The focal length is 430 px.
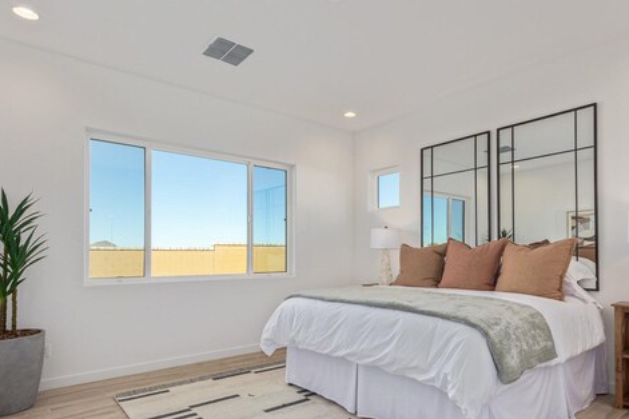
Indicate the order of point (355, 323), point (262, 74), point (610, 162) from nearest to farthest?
point (355, 323)
point (610, 162)
point (262, 74)

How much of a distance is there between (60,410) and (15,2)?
2.75 meters

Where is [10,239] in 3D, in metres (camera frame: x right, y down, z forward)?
(-2.12, 0.21, 3.03)

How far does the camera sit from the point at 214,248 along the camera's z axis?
180 inches

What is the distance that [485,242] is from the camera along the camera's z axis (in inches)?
156

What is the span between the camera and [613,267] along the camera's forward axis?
311 centimetres

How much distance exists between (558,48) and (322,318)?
2.83m

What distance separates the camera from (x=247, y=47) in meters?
3.47

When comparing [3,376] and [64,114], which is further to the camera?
[64,114]

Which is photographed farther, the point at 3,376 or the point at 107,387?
the point at 107,387

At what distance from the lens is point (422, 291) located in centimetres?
313

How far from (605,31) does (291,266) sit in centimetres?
370

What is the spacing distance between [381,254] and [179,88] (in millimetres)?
2869

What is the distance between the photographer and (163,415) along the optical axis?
281 centimetres

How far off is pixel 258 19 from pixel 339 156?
107 inches

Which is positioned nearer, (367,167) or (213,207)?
(213,207)

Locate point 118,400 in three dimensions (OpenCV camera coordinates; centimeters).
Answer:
(-143, 140, 311)

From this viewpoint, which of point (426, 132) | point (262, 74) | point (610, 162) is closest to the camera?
point (610, 162)

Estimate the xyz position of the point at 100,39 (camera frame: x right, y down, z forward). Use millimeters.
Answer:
(-1633, -1301, 3344)

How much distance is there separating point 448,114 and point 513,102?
0.73 m

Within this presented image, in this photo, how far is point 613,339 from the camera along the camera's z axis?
3076mm

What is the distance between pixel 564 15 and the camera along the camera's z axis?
291cm

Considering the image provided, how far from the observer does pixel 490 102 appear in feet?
13.3
